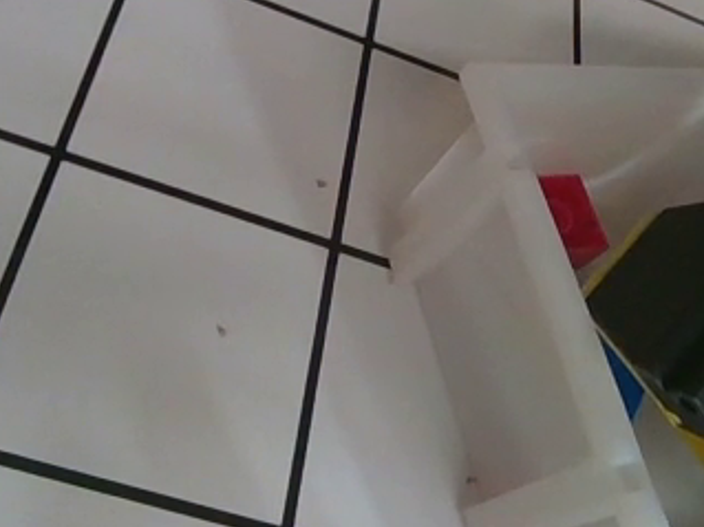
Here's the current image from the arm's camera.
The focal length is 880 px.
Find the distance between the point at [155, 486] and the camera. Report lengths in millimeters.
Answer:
248
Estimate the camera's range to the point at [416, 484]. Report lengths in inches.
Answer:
11.1
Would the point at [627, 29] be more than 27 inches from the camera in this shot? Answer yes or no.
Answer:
No.
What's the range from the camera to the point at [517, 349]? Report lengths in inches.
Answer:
10.4
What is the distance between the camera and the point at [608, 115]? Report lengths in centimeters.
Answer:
29.8
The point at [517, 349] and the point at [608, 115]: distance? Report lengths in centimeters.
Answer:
9.1
